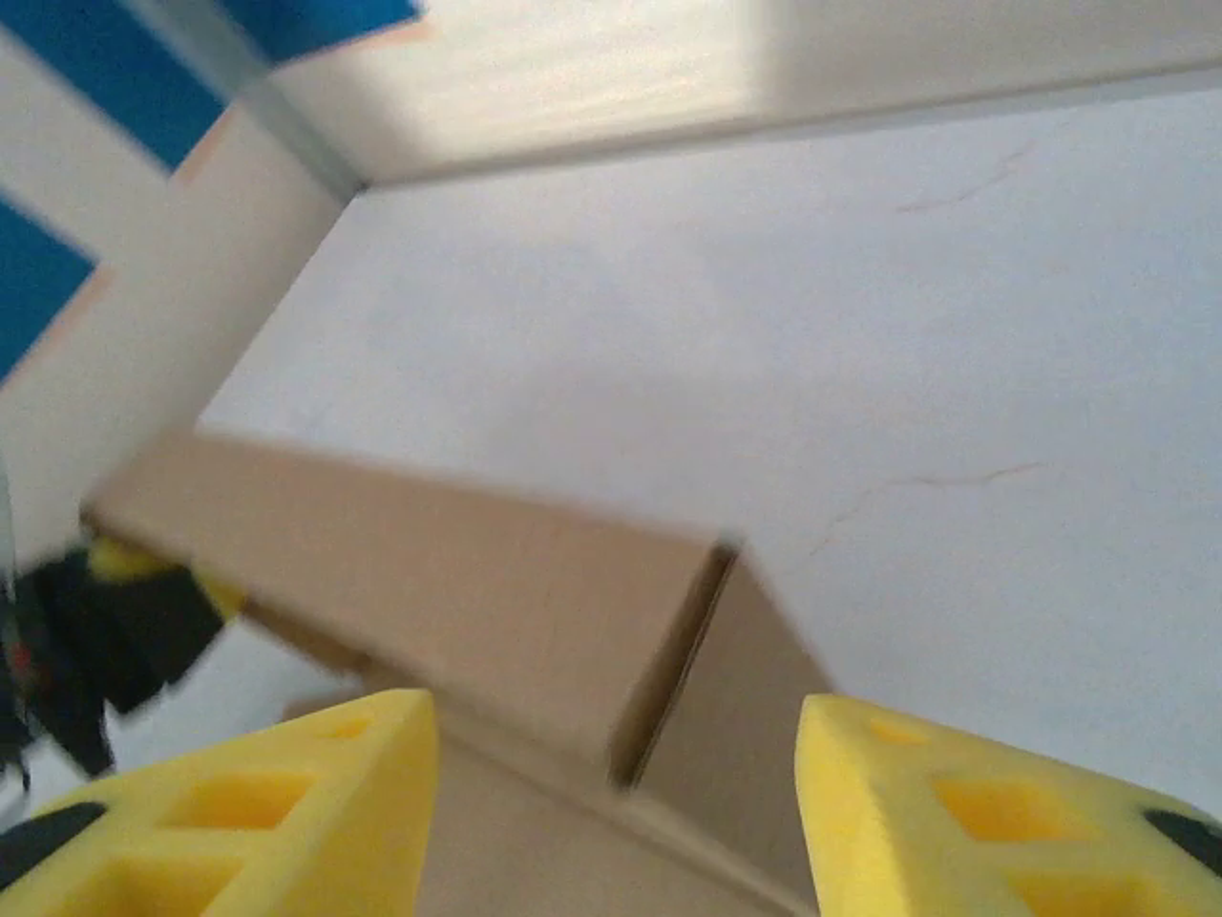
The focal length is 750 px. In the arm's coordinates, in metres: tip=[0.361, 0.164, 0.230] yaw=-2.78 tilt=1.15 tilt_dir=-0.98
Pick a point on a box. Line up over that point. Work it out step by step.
Box: pixel (621, 660)
Where the gripper would land: (913, 900)
Gap right in the picture ~ -0.017 m
Gap up in the picture ~ 0.023 m
Picture right, in the arm's axes = (cos(yaw), sin(yaw)) = (cos(-2.78), sin(-2.78)) = (-0.935, -0.354)
Picture up, in the arm's axes = (-sin(yaw), cos(yaw)) = (0.354, -0.935)
Move = gap right * picture right + gap up * picture up = -0.017 * (-0.935, -0.354) + 0.023 * (0.354, -0.935) = (0.024, -0.015) m
Target = tip + move = (0.361, 0.164) + (0.024, -0.015) = (0.385, 0.149) m
Length of the move = sqrt(0.024**2 + (-0.015)**2) = 0.028 m
Lined up before the move (within 0.02 m)? 0.028 >= 0.02, so no
